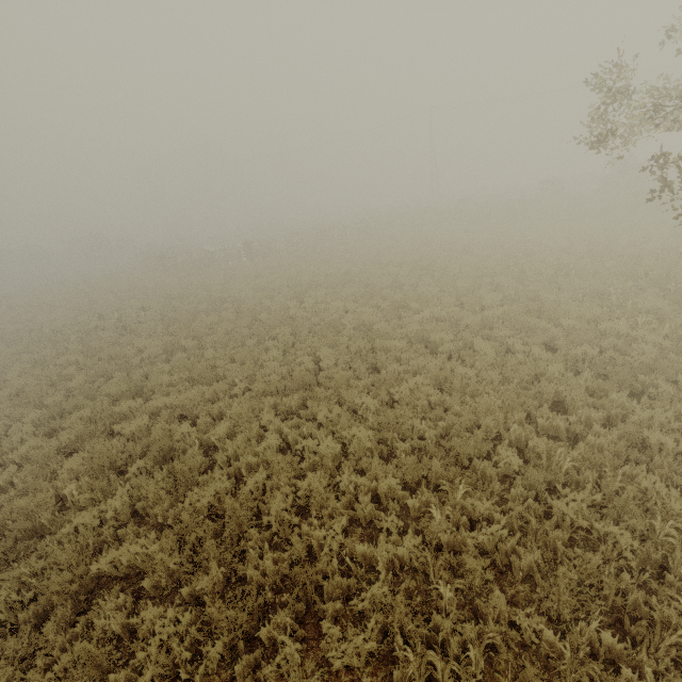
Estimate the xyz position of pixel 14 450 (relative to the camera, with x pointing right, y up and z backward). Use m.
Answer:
(-7.83, -2.62, -8.18)

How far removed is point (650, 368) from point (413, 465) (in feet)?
20.8

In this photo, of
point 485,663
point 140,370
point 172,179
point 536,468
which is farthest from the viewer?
point 172,179

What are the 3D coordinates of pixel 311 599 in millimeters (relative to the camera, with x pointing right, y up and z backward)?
(-396, -3490, -4605)

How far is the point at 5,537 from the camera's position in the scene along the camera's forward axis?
6312mm

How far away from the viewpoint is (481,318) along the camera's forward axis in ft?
37.1

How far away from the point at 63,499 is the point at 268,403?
440cm

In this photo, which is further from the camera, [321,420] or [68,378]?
[68,378]

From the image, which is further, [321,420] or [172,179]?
[172,179]

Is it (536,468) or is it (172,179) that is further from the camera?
(172,179)

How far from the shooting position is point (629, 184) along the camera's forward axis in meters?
27.1

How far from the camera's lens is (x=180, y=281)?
23.6 m

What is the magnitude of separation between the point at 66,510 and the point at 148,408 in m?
2.86

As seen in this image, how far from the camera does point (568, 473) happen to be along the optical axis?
18.3 ft

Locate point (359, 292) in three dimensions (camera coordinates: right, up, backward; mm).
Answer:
(845, 2197, -15453)

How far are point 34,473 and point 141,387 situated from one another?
139 inches

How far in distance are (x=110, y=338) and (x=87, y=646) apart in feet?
42.0

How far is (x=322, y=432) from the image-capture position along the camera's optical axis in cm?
718

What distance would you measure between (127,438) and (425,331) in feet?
28.1

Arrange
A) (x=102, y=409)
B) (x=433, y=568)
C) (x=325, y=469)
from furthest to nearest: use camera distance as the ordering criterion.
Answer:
1. (x=102, y=409)
2. (x=325, y=469)
3. (x=433, y=568)

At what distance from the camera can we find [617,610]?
4016 mm

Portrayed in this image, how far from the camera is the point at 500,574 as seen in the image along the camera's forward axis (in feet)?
14.9
